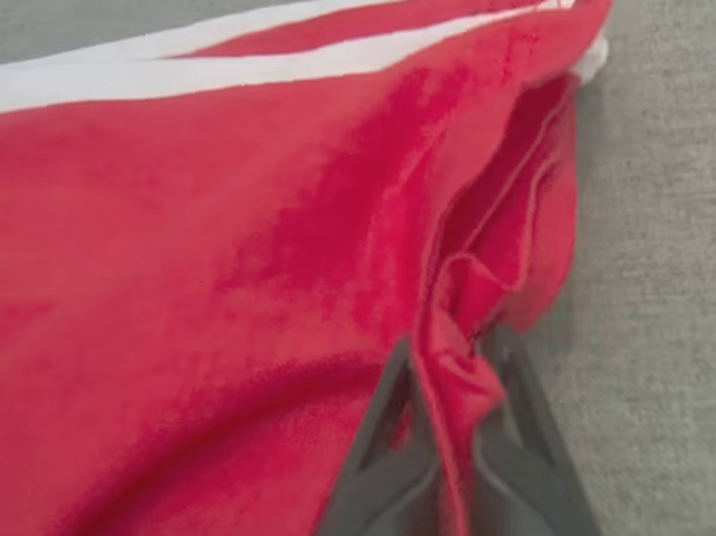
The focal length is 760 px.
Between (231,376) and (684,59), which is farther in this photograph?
(684,59)

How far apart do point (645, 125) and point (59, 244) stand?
0.393 feet

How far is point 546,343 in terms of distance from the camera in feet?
0.41

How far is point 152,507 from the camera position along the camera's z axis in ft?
0.39

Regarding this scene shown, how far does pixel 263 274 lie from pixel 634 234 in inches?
2.57

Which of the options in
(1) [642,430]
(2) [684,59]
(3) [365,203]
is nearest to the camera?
(1) [642,430]

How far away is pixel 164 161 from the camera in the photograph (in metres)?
0.17

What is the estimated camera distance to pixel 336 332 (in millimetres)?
123

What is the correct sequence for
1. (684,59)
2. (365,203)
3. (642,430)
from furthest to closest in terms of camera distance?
(684,59) → (365,203) → (642,430)

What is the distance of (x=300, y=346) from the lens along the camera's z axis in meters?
0.12

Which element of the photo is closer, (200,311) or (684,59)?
(200,311)

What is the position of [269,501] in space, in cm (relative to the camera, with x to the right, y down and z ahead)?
(-1.3, 3.3, 11.1)

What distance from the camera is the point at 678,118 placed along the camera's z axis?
14.8 centimetres

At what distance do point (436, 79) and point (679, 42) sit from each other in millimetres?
61

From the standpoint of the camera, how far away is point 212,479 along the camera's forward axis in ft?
0.39

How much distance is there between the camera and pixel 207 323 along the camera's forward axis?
12.3cm

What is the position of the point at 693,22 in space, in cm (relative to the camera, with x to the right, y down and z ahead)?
(7.6, -5.6, 16.6)

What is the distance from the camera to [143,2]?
254 millimetres

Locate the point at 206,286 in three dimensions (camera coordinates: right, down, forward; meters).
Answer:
(-0.024, 0.003, 0.125)

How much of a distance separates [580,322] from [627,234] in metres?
0.02

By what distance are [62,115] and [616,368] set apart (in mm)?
137

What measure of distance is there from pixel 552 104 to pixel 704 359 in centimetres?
5.1

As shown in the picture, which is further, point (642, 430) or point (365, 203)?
point (365, 203)
